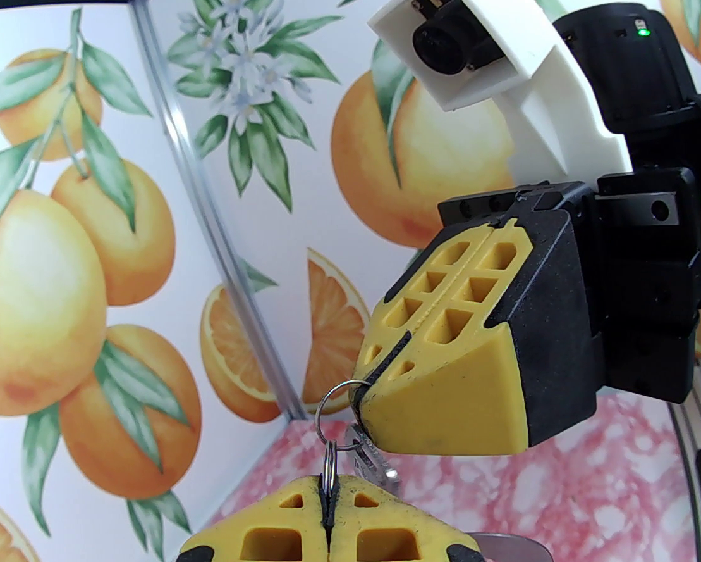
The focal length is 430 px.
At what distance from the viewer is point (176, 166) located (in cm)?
71.8

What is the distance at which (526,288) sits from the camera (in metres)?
0.087

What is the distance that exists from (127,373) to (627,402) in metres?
0.758

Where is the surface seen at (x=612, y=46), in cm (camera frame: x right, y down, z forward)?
(11.0, -9.6, 12.8)

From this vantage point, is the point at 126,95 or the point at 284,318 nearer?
the point at 126,95

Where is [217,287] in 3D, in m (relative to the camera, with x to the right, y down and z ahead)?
(-0.245, 0.012, 0.767)

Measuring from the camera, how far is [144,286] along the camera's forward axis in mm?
622

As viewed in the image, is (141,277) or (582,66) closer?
(582,66)

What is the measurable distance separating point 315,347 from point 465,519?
436 mm

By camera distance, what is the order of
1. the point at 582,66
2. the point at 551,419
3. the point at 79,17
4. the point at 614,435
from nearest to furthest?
1. the point at 551,419
2. the point at 582,66
3. the point at 614,435
4. the point at 79,17

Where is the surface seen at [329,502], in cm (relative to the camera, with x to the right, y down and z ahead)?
(-0.4, 4.4, 7.6)

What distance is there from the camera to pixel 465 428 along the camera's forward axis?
0.090 m

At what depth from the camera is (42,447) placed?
1.343ft

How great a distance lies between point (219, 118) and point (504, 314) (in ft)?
2.360

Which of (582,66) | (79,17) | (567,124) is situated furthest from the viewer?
(79,17)

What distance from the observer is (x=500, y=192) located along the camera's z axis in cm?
13.8

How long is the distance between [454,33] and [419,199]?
0.530m

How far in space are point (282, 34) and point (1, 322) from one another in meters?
0.591

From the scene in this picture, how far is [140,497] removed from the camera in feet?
1.710

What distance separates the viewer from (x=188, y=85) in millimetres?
685

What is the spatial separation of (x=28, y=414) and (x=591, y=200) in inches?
23.55

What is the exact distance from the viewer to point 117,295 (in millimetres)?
572
